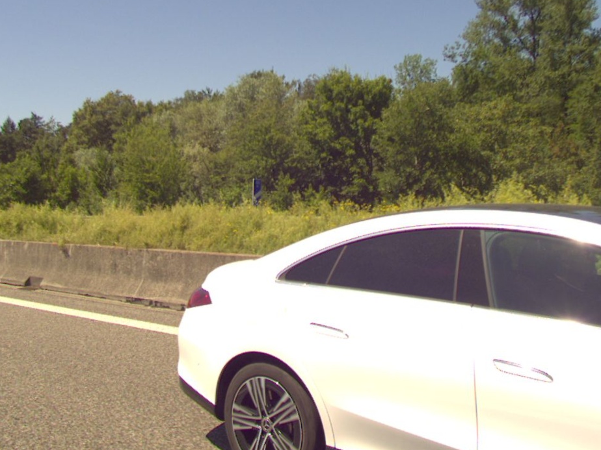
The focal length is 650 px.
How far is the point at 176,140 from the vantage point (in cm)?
5484

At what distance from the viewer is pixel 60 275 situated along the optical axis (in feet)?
38.1

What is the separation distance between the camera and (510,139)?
3525 cm

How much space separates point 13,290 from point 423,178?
25362mm

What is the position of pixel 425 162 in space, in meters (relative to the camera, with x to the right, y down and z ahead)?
(6.51, -3.21, 34.37)

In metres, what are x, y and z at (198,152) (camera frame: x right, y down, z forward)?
(-8.24, -5.67, 51.66)

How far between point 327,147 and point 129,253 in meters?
29.5

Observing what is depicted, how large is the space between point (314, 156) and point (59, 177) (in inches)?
1185

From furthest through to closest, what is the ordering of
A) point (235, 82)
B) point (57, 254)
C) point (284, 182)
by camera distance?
point (235, 82) > point (284, 182) > point (57, 254)

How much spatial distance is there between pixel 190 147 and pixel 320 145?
72.0 ft

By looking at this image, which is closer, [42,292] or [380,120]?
[42,292]

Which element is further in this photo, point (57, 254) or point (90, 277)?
point (57, 254)

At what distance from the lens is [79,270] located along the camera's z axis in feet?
37.0

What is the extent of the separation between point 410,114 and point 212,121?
26.2 meters

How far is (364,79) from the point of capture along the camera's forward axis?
4027cm

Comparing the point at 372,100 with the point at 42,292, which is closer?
the point at 42,292

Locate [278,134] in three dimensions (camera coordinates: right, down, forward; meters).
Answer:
(-1.39, -5.40, 39.48)

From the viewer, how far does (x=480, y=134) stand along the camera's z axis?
34.4 m

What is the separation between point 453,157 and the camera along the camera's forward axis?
34.0m

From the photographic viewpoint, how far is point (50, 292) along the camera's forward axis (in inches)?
453

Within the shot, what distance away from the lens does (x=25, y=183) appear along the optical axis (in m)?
56.7

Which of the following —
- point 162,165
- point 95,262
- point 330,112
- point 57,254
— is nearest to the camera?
point 95,262

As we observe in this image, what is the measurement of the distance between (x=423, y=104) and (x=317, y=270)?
1207 inches
